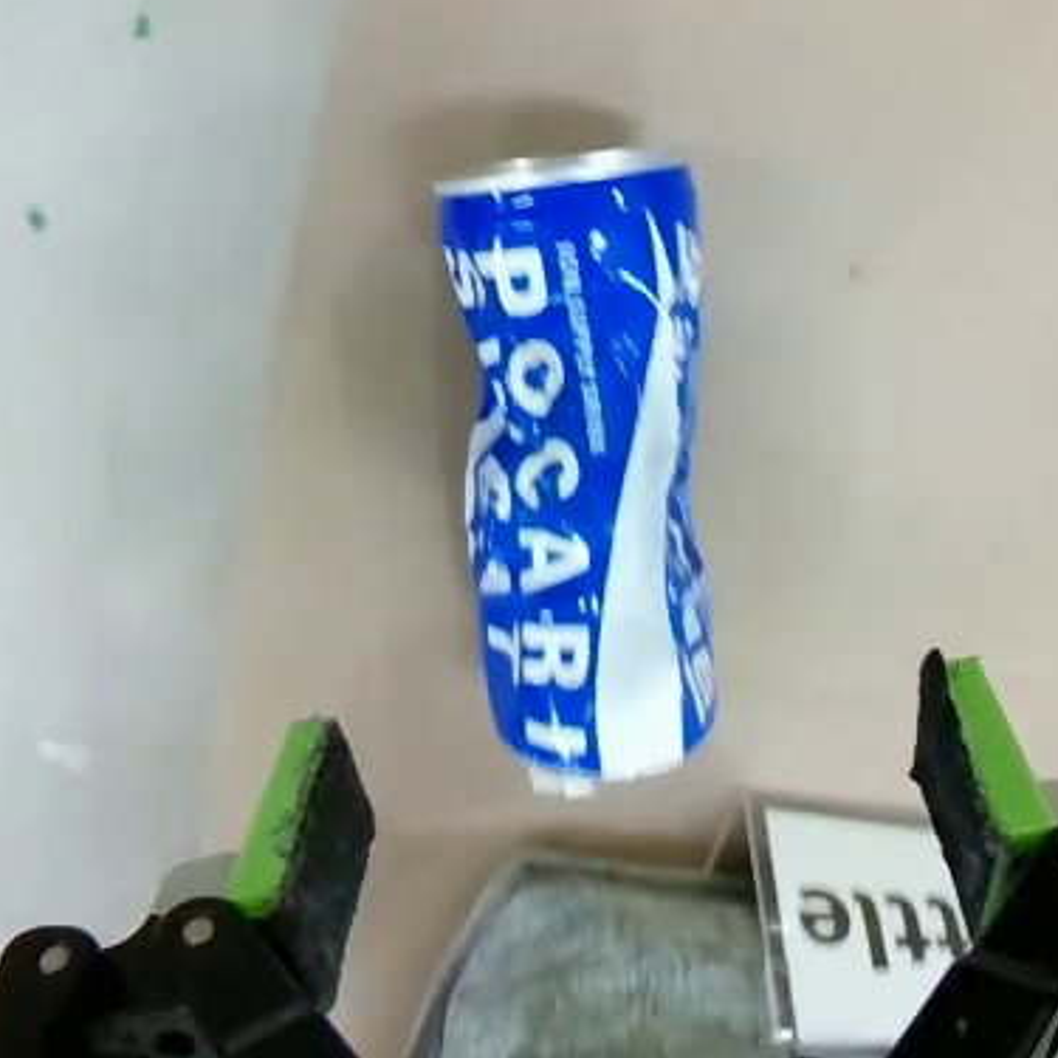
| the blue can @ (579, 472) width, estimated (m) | 0.047 |
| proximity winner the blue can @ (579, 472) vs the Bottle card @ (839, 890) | blue can |
